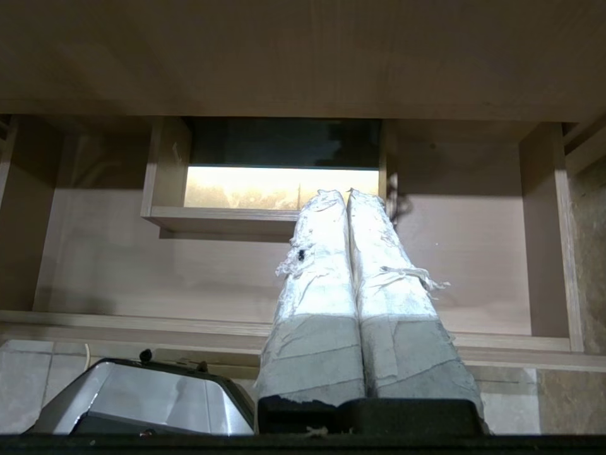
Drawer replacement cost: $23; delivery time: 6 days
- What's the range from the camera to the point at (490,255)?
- 726 millimeters.
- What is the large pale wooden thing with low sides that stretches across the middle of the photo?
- It is an open, mostly empty drawer.
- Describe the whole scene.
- A gripper with two fingers wrapped in worn, whitish material reaches over an open wooden drawer. The drawer is mostly empty and has a smaller boxed-in section at the back. Tiled flooring and part of a shiny silver and black object can be seen near the bottom.
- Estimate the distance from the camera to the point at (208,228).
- 712 millimeters.
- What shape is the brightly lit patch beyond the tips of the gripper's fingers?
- A wide, thin rectangle
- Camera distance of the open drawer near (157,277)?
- 752 millimeters.
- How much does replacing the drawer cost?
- $23
